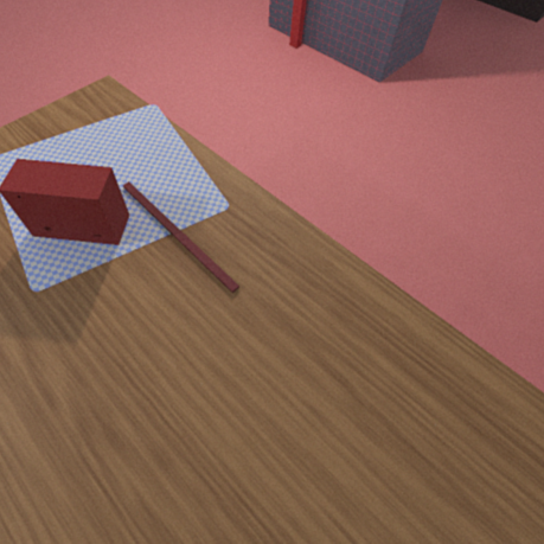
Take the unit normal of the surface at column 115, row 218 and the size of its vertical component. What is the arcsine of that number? 0 deg
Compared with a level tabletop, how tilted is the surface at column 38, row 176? 0 deg
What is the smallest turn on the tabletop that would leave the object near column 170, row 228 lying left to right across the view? 45 deg
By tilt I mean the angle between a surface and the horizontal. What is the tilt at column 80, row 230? 90 deg
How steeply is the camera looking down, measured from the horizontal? 58 deg
